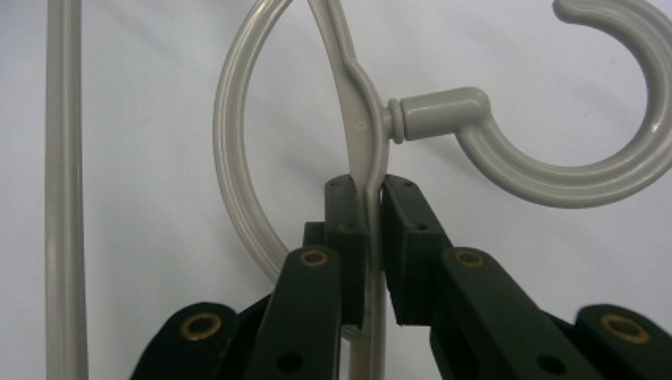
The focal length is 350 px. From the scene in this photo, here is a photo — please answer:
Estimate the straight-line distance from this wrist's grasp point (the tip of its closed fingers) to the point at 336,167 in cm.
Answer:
6.2

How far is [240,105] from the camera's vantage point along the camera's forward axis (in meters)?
0.099

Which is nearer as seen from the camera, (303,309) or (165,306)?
(303,309)

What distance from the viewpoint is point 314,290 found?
0.060 meters

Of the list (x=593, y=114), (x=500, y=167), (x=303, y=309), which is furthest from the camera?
(x=593, y=114)

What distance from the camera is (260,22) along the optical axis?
0.331 feet

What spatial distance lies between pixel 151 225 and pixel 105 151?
0.154ft

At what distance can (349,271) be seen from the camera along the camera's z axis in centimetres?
7.5

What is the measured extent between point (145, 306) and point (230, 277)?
39mm

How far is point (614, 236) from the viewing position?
0.165m

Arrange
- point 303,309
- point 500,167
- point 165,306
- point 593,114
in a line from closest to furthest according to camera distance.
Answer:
1. point 303,309
2. point 500,167
3. point 165,306
4. point 593,114

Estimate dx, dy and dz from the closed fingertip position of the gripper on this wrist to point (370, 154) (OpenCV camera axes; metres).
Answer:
(0.001, -0.016, -0.017)

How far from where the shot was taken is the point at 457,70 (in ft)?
0.614

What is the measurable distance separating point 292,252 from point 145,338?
119 millimetres

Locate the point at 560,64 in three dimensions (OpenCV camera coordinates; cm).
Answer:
(12.5, -7.0, 19.0)

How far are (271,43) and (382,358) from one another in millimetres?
167

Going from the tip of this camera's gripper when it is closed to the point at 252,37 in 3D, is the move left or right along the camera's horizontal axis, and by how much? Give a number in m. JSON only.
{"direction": "left", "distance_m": 0.033}

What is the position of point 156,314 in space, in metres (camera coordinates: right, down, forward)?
(-0.079, 0.055, 0.151)

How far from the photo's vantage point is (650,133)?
0.291 feet

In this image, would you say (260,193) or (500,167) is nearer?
(500,167)

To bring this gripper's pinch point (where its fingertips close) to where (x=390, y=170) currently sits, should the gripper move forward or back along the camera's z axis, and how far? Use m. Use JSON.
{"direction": "forward", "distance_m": 0.059}

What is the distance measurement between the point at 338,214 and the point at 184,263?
4.20 inches

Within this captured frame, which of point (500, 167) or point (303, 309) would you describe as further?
point (500, 167)

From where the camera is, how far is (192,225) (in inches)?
6.39

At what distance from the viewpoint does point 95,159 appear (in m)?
0.170

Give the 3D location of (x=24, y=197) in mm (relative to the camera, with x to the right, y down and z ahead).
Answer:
(-149, 4, 164)
